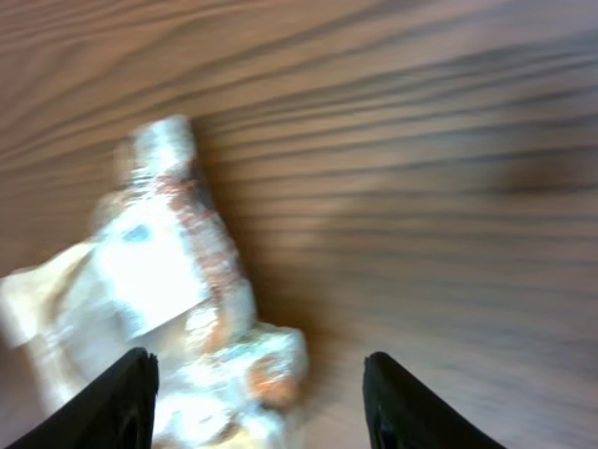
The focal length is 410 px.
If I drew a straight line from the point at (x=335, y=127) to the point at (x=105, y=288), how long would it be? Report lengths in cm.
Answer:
13.1 cm
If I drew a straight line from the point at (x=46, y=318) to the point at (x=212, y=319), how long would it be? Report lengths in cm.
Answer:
10.9 cm
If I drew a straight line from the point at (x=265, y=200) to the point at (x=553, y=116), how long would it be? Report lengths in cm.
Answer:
10.4 cm
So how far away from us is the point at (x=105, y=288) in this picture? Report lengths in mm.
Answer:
188 mm
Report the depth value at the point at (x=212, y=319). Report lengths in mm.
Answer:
165 mm
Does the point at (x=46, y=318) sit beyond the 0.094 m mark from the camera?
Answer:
yes
